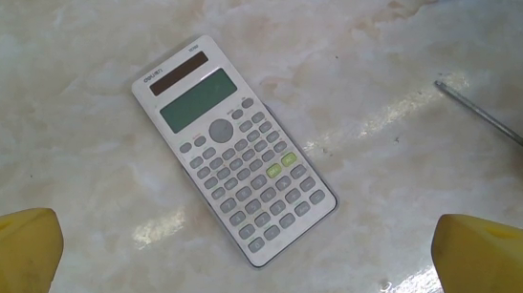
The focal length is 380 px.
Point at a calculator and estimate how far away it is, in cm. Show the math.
Pixel: (264, 191)
Endpoints: (164, 61), (298, 236)
Size in the image = √((298 − 164)² + (236 − 61)²) = 220 px
Physical size ≈ 16.8 cm
Depth = focal length × physical size / size in the image = 380 × 16.8 / 220 = 29.0 cm
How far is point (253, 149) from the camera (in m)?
0.285
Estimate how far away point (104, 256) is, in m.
0.279
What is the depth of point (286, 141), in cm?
28.6
